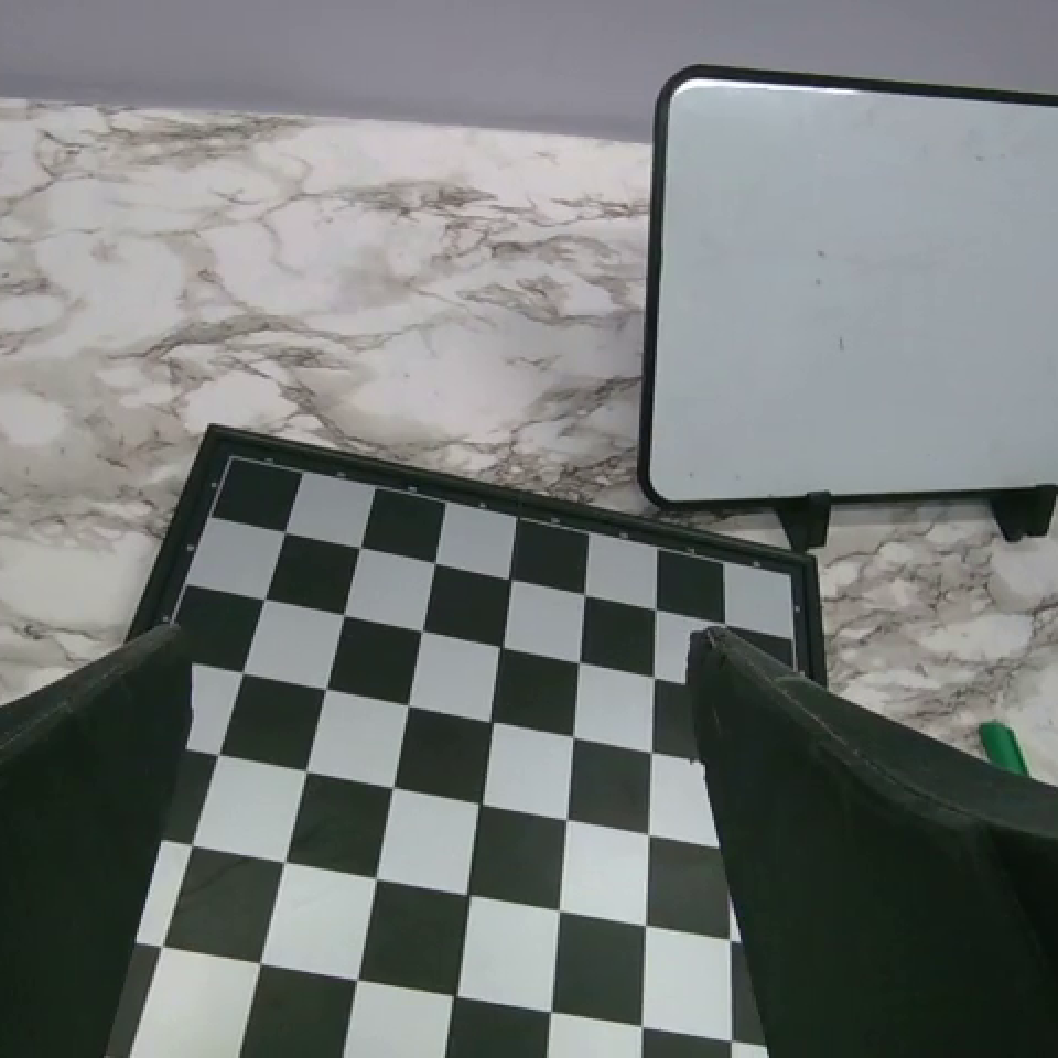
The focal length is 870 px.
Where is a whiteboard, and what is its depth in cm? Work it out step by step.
Pixel: (895, 276)
Edge pixels: (886, 495), (915, 88)
Apparent size = sqrt((915 - 886)**2 + (495 - 88)**2) = 408 px
Physical size ~ 20.5 cm
Distance = focal length * physical size / apparent size = 870 * 20.5 / 408 = 43.7 cm
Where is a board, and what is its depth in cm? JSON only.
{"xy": [439, 843], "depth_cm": 34.1}
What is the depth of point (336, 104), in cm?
59.8
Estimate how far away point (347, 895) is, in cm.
32.5
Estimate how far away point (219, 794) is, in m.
0.335
